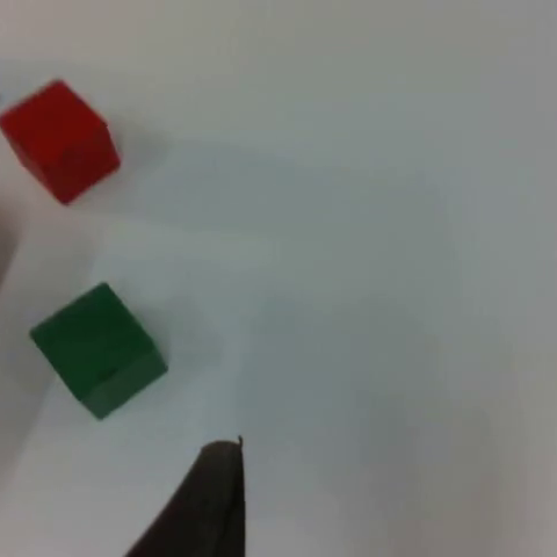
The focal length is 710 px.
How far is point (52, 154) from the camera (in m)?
0.425
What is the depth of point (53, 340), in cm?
37.0
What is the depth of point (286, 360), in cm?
41.7
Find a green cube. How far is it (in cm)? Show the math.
Location: (99, 349)
Edges: (67, 305), (134, 395)
Size in the image = sqrt((134 - 67)^2 + (395 - 305)^2) = 112 px
Actual size: about 6.3 cm
Depth = focal length * actual size / size in the image = 710 * 6.3 / 112 = 39.9 cm
